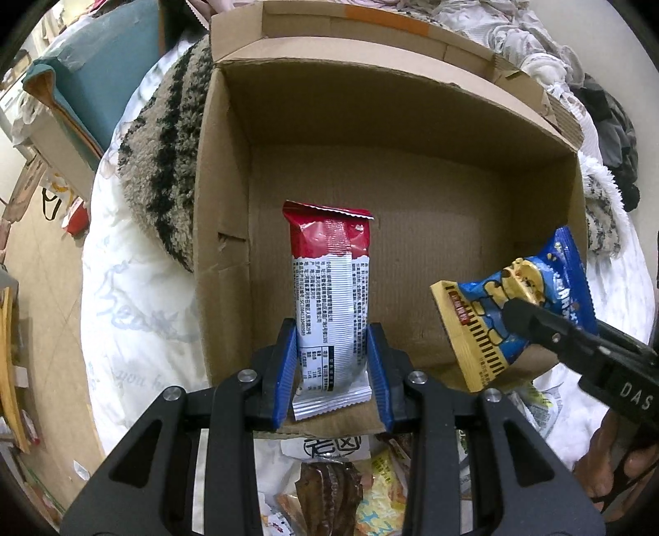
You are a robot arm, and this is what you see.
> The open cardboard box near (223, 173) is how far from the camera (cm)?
11.5
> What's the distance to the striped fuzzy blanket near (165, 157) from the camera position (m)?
0.157
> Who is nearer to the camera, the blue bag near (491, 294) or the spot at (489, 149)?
blue bag near (491, 294)
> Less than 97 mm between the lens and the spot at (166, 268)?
No.
